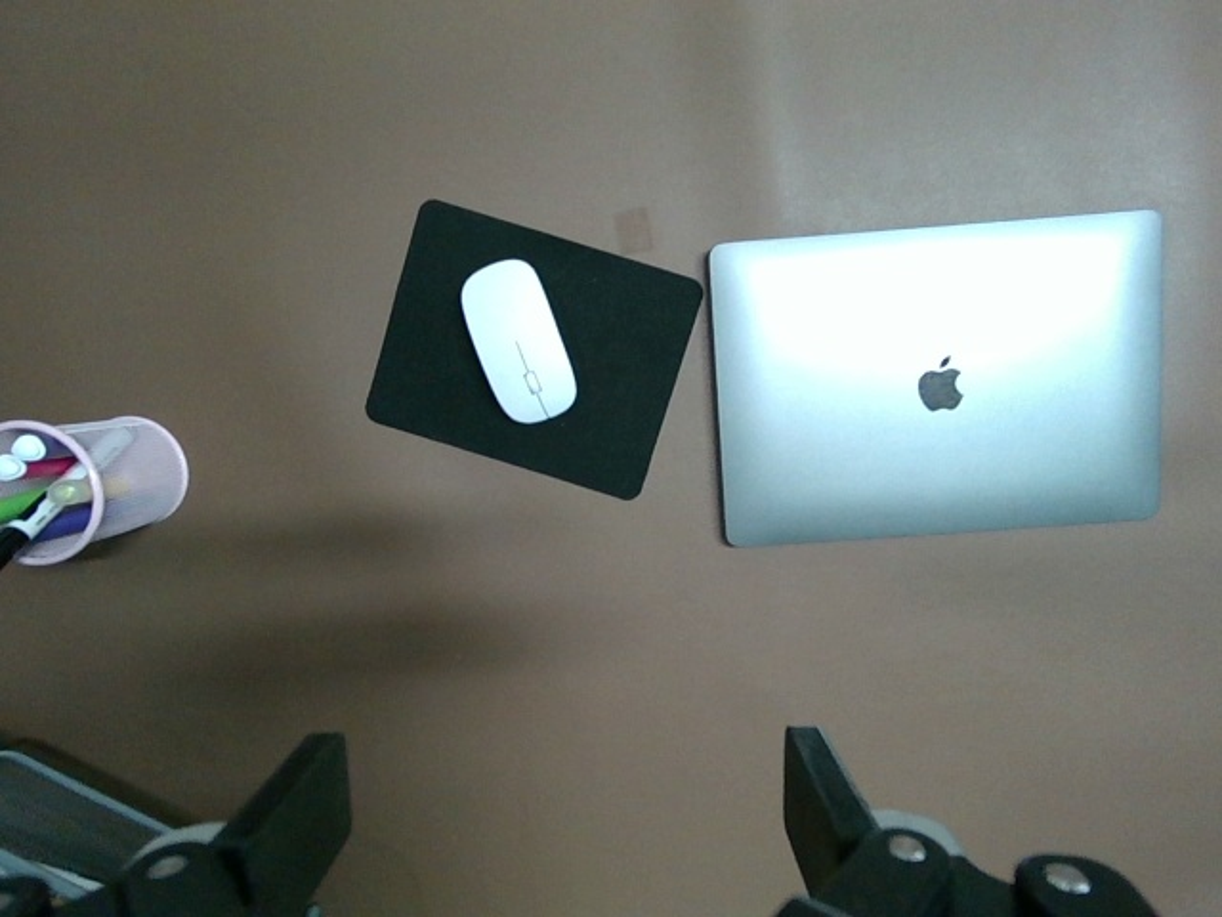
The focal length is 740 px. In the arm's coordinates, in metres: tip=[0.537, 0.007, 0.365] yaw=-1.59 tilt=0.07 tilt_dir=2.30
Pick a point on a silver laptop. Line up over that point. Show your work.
Silver laptop: pixel (940, 381)
Spot straight below the gripper: (629, 483)
Offset right in the picture ≈ 0.215 m
Offset up in the picture ≈ 0.068 m
Picture right, in the arm's axes = (cos(yaw), sin(yaw)) = (cos(-1.59), sin(-1.59)) = (-0.019, -1.000)
Picture up, in the arm's axes = (-sin(yaw), cos(yaw)) = (1.000, -0.019)
Move = offset right · picture right + offset up · picture up = 0.215 · (-0.019, -1.000) + 0.068 · (1.000, -0.019) = (0.064, -0.216) m
Target = tip + move = (0.537, 0.007) + (0.064, -0.216) = (0.601, -0.209) m
Distance to move = √(0.064² + (-0.216)²) = 0.225 m
Lined up before moving (within 0.02 m)? 0.225 ≥ 0.02, so no
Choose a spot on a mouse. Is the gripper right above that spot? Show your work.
Mouse: pixel (506, 310)
Spot straight below the gripper: (629, 483)
Offset right in the picture ≈ -0.079 m
Offset up in the picture ≈ 0.122 m
Picture right, in the arm's axes = (cos(yaw), sin(yaw)) = (cos(-1.59), sin(-1.59)) = (-0.019, -1.000)
Picture up, in the arm's axes = (-sin(yaw), cos(yaw)) = (1.000, -0.019)
Move = offset right · picture right + offset up · picture up = -0.079 · (-0.019, -1.000) + 0.122 · (1.000, -0.019) = (0.124, 0.077) m
Target = tip + move = (0.537, 0.007) + (0.124, 0.077) = (0.661, 0.084) m
Distance to move = √(0.124² + 0.077²) = 0.146 m
Lined up (within 0.02 m)? 0.146 ≥ 0.02, so no
